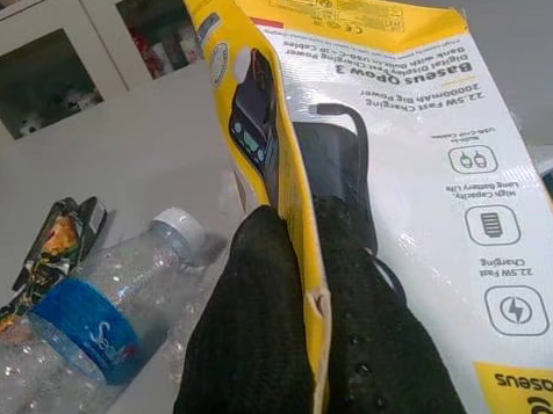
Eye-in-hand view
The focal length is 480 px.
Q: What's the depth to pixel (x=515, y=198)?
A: 4.9 inches
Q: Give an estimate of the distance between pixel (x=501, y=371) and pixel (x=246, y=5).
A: 5.5 inches
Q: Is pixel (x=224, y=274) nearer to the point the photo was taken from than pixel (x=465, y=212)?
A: yes
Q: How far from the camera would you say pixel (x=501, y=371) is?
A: 3.8 inches
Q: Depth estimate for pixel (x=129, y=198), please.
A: 15.2 inches
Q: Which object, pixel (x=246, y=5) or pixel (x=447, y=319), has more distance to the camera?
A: pixel (x=246, y=5)
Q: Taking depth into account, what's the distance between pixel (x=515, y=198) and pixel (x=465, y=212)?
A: 0.5 inches
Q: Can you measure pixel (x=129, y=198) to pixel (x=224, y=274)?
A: 13.1 inches
